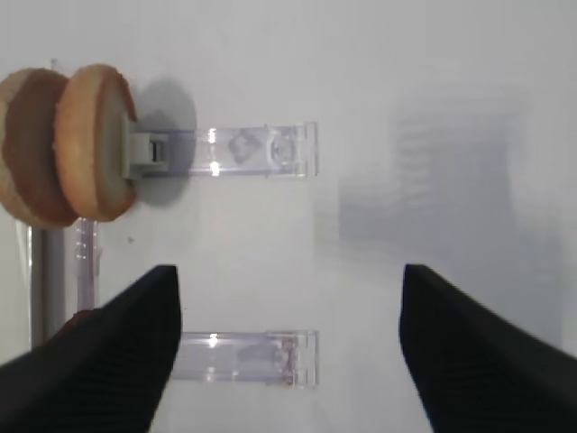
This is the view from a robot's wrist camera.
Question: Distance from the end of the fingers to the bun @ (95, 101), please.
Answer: 6.7in

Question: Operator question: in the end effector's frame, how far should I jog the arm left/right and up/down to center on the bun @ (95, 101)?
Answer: 4.0in left, 1.2in up

